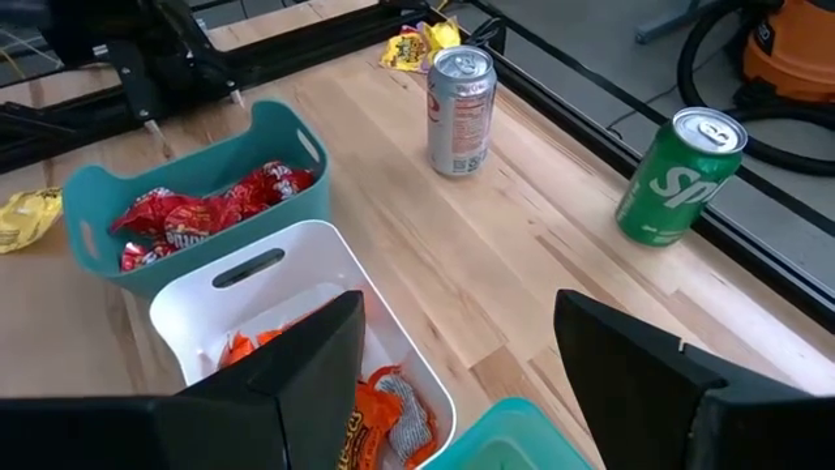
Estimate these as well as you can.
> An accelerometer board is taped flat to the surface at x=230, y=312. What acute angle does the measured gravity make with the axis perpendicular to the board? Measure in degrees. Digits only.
82
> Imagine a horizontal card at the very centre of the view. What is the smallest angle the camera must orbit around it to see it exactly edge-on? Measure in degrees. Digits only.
53
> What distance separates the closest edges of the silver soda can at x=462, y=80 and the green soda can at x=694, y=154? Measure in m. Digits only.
0.138
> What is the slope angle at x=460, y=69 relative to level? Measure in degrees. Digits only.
1
